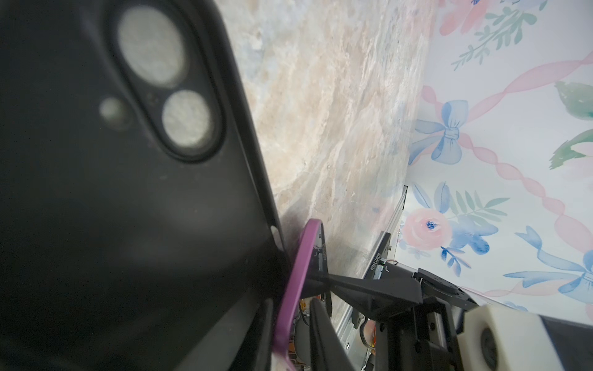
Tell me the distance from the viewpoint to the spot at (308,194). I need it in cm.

13.8 cm

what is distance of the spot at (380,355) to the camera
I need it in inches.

7.3 in

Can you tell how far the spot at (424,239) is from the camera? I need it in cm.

64.3 cm

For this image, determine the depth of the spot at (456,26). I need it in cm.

42.8 cm

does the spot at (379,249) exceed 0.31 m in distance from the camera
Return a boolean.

True

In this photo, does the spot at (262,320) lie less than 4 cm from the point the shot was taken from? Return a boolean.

False

